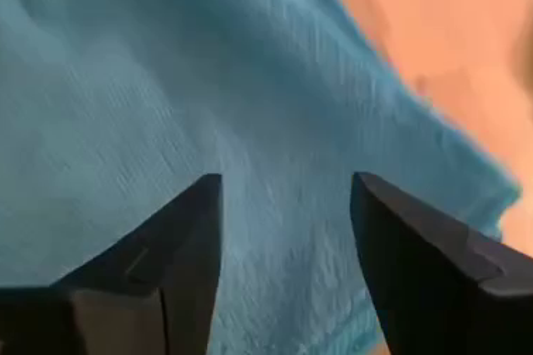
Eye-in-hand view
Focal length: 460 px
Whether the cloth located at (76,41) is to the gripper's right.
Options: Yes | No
No
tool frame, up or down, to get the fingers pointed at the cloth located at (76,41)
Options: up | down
up
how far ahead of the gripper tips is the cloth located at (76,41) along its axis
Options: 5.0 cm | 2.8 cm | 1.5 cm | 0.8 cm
5.0 cm
